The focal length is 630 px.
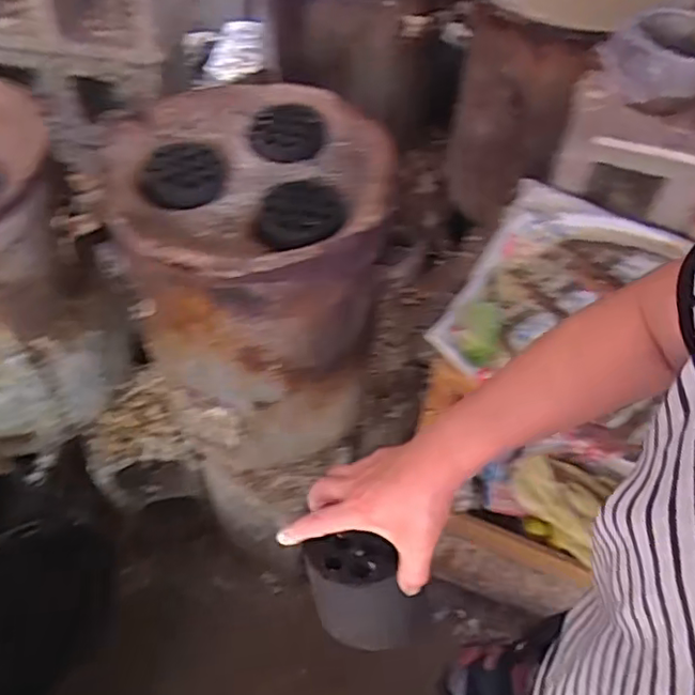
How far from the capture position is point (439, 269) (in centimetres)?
146.2

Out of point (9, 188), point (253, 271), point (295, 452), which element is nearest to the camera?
point (253, 271)

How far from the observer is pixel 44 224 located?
0.799 m

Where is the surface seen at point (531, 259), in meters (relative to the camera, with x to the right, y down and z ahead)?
(0.272, -0.130, 0.945)

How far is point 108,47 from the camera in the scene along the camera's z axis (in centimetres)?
103.1

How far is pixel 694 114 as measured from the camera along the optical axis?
0.945 meters

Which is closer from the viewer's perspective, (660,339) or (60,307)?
(660,339)

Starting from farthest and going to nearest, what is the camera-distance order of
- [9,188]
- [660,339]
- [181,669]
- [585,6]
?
[585,6], [181,669], [9,188], [660,339]

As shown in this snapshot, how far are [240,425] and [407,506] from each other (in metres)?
0.489

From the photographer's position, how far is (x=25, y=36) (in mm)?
1047

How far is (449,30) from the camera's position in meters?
1.238

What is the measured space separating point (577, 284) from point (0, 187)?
2.580ft

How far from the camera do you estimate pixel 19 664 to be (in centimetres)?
108.9

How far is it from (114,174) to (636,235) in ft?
2.509

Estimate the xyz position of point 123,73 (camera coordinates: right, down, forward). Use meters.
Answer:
(-0.393, -0.480, 1.093)

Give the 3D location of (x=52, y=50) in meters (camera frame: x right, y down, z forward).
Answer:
(-0.504, -0.508, 1.063)

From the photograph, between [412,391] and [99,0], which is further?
[412,391]

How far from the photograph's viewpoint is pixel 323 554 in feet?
1.703

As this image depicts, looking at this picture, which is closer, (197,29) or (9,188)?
(9,188)

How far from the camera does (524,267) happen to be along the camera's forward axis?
0.931m

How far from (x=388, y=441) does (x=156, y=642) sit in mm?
596

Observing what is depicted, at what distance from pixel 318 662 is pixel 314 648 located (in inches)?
1.00

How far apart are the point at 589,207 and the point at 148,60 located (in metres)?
0.767
